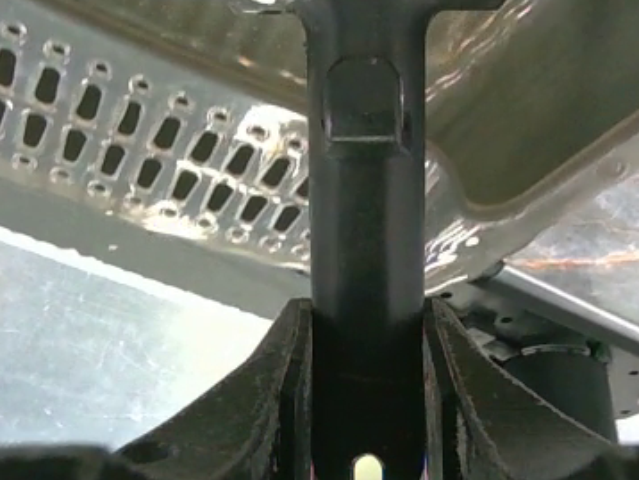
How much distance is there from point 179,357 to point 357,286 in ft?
1.097

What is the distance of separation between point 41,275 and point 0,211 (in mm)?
54

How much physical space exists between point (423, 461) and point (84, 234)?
252 millimetres

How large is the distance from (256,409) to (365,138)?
0.047 m

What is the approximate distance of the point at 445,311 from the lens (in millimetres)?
137

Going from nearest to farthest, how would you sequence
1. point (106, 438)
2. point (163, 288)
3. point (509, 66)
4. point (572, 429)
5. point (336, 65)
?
point (572, 429)
point (336, 65)
point (509, 66)
point (163, 288)
point (106, 438)

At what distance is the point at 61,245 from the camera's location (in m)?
0.348

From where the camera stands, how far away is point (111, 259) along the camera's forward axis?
35.5 cm

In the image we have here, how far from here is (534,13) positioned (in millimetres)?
216

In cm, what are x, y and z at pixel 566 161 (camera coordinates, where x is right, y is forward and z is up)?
(6.4, 17.6, 2.0)

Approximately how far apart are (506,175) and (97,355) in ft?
1.078

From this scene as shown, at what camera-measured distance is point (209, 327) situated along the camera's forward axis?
1.331 feet

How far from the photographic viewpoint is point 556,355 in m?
0.360

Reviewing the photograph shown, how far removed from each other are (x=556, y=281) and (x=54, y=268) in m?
0.254

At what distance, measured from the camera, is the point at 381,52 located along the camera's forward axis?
4.36 inches

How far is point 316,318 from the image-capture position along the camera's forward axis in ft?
0.420

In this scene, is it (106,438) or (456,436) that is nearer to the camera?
(456,436)

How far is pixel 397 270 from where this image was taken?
0.403ft

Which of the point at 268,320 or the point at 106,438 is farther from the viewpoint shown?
the point at 106,438

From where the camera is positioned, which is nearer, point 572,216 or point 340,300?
point 340,300

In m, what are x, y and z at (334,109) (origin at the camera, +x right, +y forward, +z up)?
(0.003, 0.113, 0.021)

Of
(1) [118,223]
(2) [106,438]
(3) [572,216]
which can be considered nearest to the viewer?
(3) [572,216]

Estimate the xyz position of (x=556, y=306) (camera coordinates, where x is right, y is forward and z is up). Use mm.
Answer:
(125, 361, -35)
